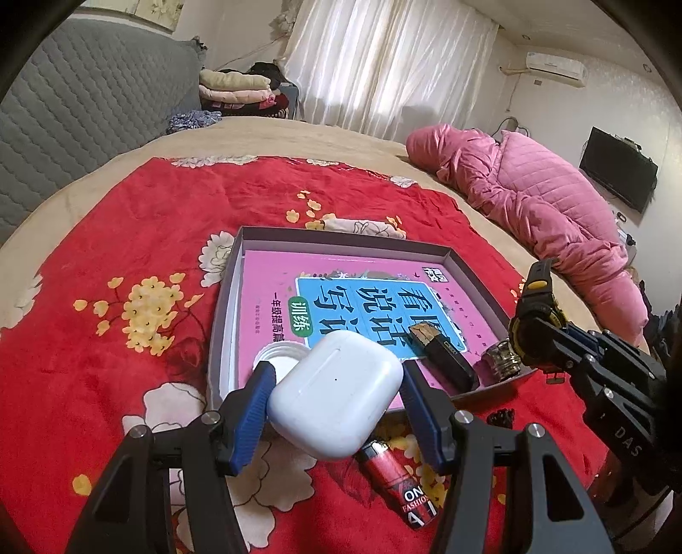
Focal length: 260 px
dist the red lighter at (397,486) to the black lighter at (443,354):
12.1 cm
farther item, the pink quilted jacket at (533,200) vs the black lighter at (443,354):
the pink quilted jacket
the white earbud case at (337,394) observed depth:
9.6 cm
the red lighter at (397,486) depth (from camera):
14.2 cm
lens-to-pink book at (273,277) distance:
27.3 cm
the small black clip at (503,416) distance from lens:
19.0 cm
